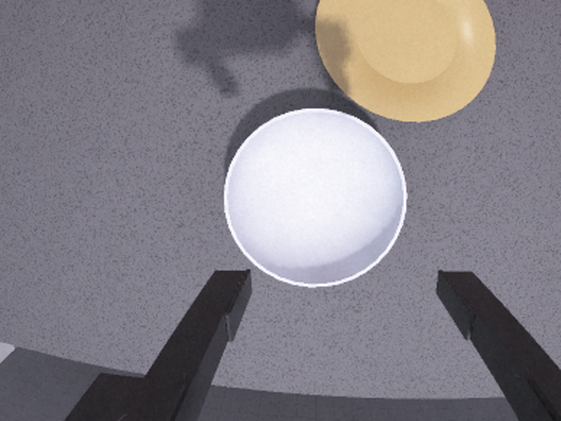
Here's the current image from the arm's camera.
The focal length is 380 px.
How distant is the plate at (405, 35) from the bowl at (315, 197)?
Around 195 mm

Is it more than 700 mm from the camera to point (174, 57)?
No

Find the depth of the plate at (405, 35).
Around 347 mm

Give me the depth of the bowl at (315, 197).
Around 394 mm

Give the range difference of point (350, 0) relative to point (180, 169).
Around -64 mm

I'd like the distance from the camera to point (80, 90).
Around 390 mm

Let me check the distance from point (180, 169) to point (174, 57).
Around 123 mm

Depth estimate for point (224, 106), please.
Around 384 mm

